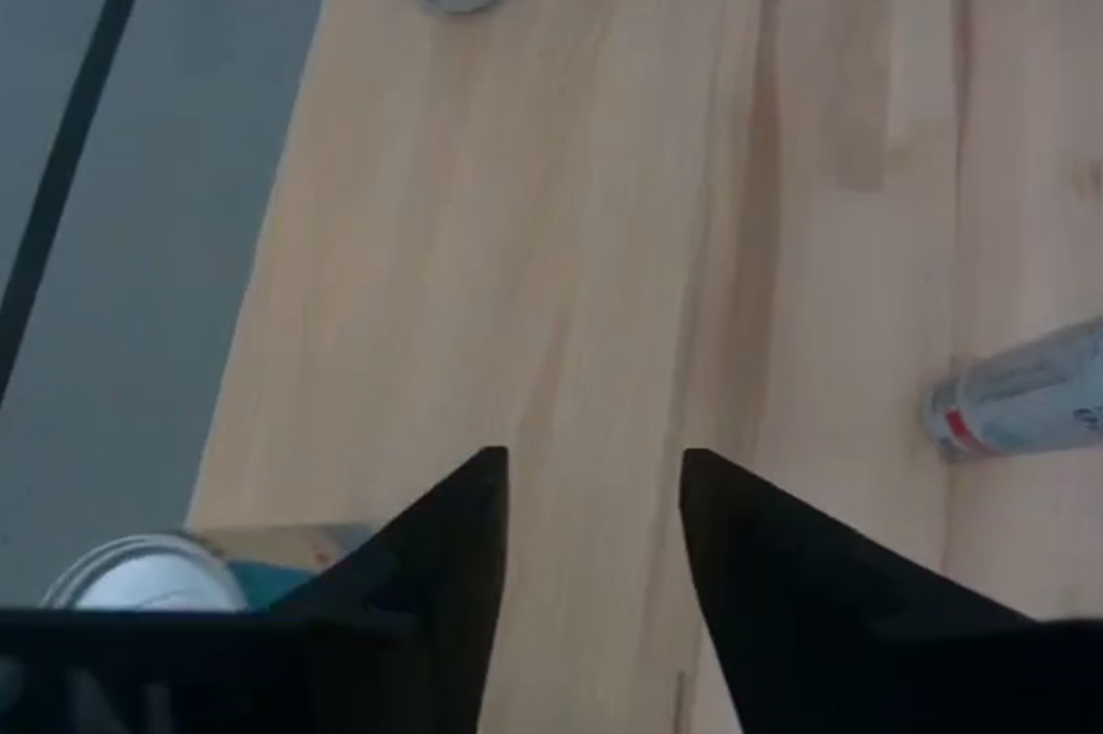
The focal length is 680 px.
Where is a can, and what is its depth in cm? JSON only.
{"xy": [1099, 386], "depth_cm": 27.4}
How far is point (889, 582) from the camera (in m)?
0.06
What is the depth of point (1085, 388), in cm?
28.1
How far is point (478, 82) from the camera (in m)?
0.32
